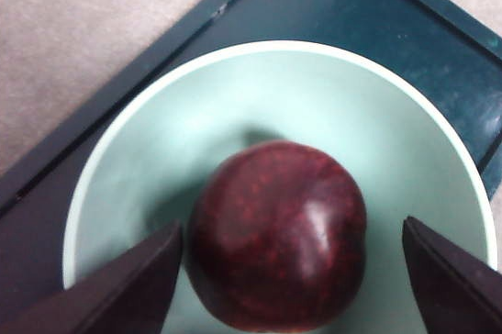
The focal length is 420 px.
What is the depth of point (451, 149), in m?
0.14
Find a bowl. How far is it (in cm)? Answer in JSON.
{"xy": [322, 97], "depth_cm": 15.7}
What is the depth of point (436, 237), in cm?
10.6
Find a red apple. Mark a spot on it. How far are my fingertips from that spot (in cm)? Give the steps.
Where the fingertips would meet: at (297, 230), depth ≈ 12.3 cm
Red apple: at (278, 221), depth ≈ 11.5 cm
Forward = object depth - fingertip depth = 11.5 - 12.3 = -0.8 cm
Right of the fingertips ≈ -0.5 cm
Down from the fingertips ≈ -0.5 cm
Distance = √(forward² + right² + down²) = √((-0.8)² + (-0.5)² + (-0.5)²) = 1.1 cm
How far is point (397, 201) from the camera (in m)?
0.16
